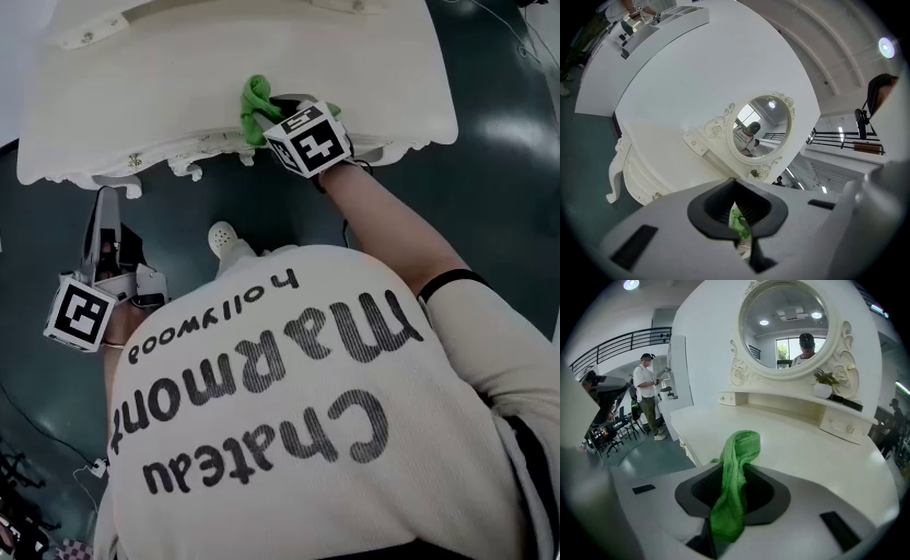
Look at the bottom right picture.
Does pixel (707,484) lie beyond 3.7 cm of the camera? Format: JSON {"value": true}
Not the pixel distance, the real one: how far is the cloth seen at (737,460) from the cream tabletop seen at (806,444) (cm)? Format: JSON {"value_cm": 16.9}
How far is the cream tabletop seen at (806,444) from me, looking through this camera (cm)? Format: JSON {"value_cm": 15.3}
What's the camera's distance to the cloth seen at (737,460) (cm)? Format: JSON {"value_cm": 10.3}
How far away does pixel (730,469) sit from the point where this was shot (cm)? Format: JSON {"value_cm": 9.4}
Pixel (747,458) is how far from the camera (cm)? Format: JSON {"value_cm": 11.2}
